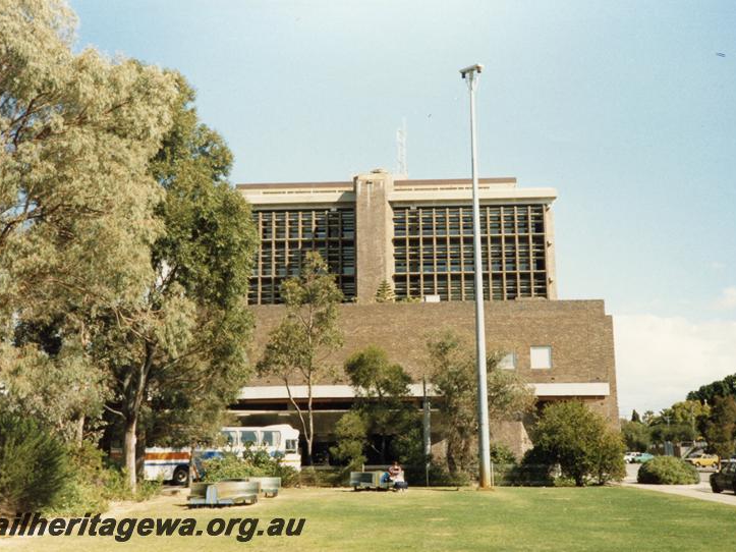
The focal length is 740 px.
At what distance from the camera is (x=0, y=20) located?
1786 centimetres

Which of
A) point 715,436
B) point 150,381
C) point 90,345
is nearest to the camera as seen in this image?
point 90,345

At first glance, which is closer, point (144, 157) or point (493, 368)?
point (144, 157)

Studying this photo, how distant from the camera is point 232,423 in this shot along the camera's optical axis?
4493cm

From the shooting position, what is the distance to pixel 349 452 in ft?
120

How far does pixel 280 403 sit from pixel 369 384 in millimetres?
12532

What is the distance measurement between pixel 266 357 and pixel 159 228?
18.0 m

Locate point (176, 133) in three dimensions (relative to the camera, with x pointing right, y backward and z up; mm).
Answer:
(-7320, -28515, 5433)

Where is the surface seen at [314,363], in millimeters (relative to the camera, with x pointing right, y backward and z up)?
(-2881, -39751, -4651)

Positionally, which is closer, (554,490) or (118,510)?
(118,510)

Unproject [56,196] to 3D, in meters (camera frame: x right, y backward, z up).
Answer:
(-7.87, -18.86, 2.02)

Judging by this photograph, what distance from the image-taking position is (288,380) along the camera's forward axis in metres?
49.7

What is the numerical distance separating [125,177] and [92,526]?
8.90 metres

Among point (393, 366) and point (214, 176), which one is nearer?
point (214, 176)

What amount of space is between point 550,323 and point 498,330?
366cm

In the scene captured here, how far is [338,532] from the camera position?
15155mm

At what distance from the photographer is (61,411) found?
21844 mm

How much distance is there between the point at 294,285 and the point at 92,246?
20683 millimetres

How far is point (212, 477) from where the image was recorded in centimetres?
3002

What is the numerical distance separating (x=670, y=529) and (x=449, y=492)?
14.3 metres

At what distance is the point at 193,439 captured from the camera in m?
32.8

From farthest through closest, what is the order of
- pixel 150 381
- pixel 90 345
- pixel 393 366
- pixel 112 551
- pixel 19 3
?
pixel 393 366 → pixel 150 381 → pixel 90 345 → pixel 19 3 → pixel 112 551

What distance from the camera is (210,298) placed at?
28439mm
